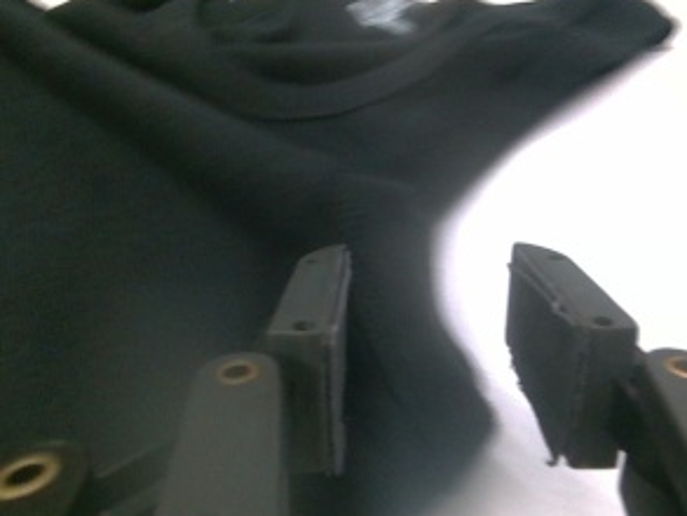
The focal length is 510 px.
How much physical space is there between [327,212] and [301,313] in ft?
0.297

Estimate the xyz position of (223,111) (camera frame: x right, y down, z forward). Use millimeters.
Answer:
(-45, -56, 197)

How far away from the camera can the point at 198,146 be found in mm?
181

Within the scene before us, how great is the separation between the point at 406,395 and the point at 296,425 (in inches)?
2.13

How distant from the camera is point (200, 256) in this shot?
16.7 centimetres

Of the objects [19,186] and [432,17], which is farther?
[432,17]

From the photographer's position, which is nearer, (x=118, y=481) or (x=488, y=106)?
(x=118, y=481)

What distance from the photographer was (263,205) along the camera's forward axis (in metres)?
0.171

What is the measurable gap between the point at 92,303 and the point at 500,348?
120 millimetres

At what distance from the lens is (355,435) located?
120mm

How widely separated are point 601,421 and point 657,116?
0.547 ft

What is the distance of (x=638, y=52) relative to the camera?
0.205 meters

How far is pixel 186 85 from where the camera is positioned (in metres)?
0.205

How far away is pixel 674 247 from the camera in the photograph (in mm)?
157

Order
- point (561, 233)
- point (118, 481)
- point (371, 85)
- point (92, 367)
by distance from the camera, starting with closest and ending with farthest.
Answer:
1. point (118, 481)
2. point (92, 367)
3. point (561, 233)
4. point (371, 85)

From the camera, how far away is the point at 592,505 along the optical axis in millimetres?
122

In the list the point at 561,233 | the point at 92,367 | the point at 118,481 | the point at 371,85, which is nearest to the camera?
the point at 118,481

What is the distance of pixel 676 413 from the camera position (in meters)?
0.054

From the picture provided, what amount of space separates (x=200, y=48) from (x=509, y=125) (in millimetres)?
128

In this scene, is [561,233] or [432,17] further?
[432,17]

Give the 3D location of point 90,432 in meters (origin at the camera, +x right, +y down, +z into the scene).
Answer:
(-0.062, 0.043, 0.130)

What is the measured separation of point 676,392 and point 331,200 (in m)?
0.123

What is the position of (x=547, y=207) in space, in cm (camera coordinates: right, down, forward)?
(7.1, -1.8, 17.3)
